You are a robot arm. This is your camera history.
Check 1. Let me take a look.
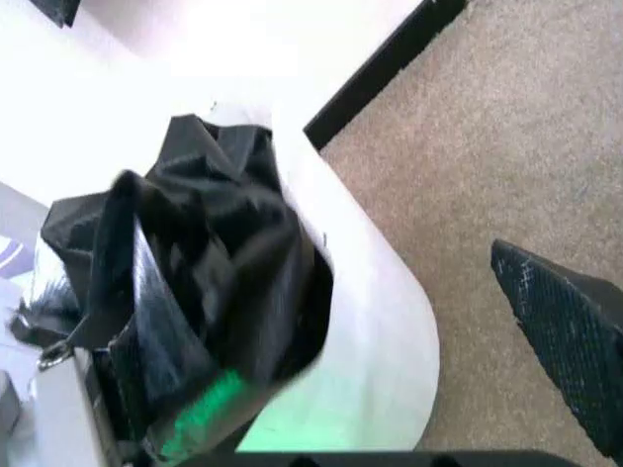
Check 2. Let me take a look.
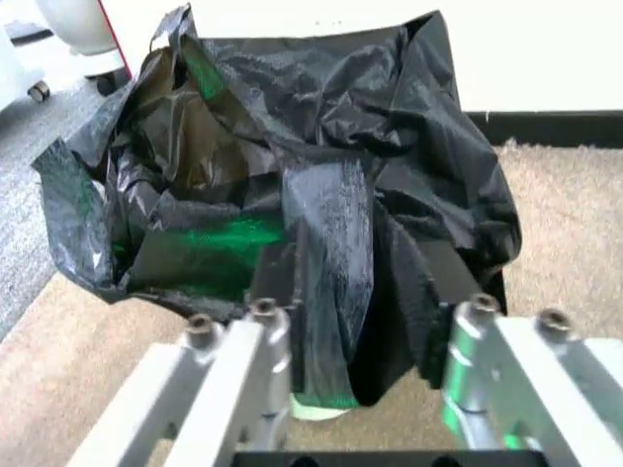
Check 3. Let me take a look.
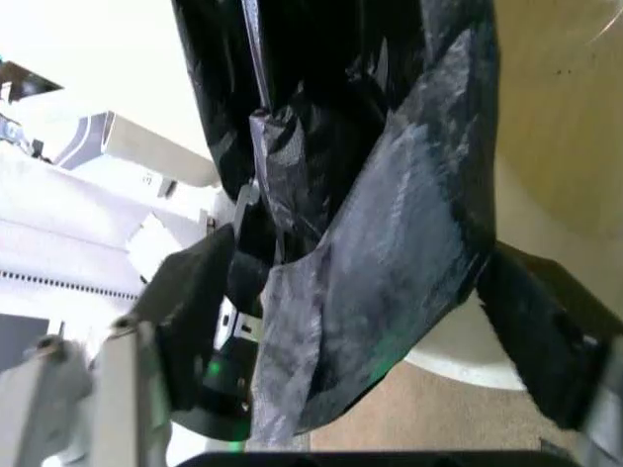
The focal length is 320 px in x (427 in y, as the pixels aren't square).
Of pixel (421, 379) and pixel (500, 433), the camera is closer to pixel (500, 433).
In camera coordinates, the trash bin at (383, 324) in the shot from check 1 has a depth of 26.5 centimeters.
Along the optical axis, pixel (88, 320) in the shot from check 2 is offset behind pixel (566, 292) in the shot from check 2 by 11.2 centimeters.
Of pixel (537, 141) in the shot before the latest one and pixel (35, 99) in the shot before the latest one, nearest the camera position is pixel (537, 141) in the shot before the latest one.
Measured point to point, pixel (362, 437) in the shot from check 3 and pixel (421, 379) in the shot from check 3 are 16.5 centimeters apart.
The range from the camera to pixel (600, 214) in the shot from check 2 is 47.9 centimeters.
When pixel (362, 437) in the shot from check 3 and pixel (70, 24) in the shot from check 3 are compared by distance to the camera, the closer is pixel (70, 24) in the shot from check 3.
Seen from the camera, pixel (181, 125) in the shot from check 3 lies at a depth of 64.7 centimeters.
